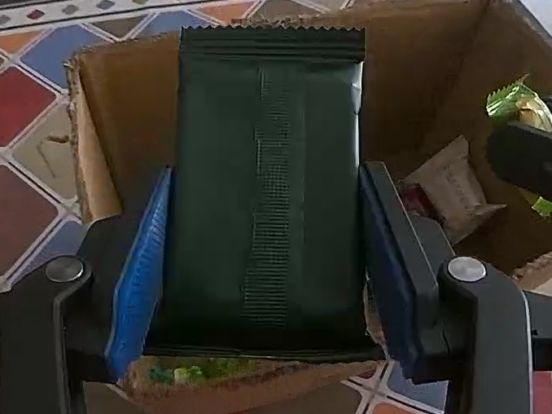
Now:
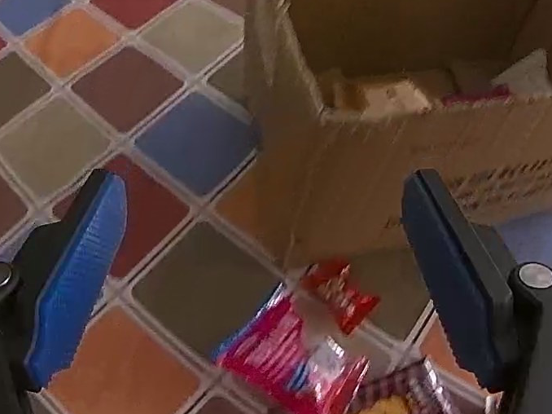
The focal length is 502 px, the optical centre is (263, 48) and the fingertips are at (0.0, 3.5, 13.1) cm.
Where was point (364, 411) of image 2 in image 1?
out of view
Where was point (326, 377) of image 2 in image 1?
out of view
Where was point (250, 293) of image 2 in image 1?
out of view
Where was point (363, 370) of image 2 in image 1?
out of view
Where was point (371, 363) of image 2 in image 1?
out of view
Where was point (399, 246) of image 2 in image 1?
[299, 393]
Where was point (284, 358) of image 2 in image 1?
out of view
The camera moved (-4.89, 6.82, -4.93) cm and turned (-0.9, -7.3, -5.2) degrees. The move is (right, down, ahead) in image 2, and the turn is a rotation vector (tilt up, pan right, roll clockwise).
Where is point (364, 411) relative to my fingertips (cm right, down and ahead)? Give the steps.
Same point in image 1: out of view, so can't triangulate
Estimated depth ≈ 20.3 cm
Right of the camera ≈ 5.1 cm
Down from the camera ≈ 18.6 cm
Offset = (right, down, depth) - fingertips = (5.1, 18.6, 20.3) - (0.0, 3.5, 13.1) = (5.1, 15.1, 7.2) cm
If I closed now, would that point be between the fingertips? no
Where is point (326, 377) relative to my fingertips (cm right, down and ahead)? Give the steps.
Same point in image 1: out of view, so can't triangulate
Estimated depth ≈ 20.3 cm
Right of the camera ≈ 3.0 cm
Down from the camera ≈ 15.9 cm
Offset = (right, down, depth) - fingertips = (3.0, 15.9, 20.3) - (0.0, 3.5, 13.1) = (3.0, 12.4, 7.2) cm
If I closed now, would that point be between the fingertips? no
